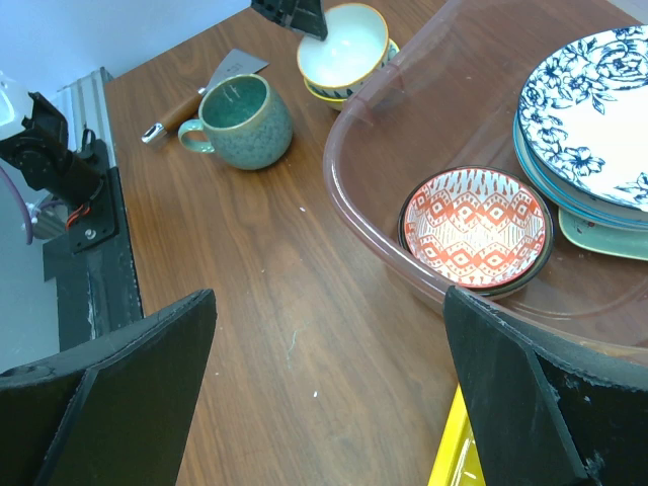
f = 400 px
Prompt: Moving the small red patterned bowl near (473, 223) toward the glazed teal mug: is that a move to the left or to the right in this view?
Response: Left

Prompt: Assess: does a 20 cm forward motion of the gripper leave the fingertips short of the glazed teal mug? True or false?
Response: True

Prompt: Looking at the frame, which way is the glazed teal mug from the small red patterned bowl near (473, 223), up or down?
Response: Up

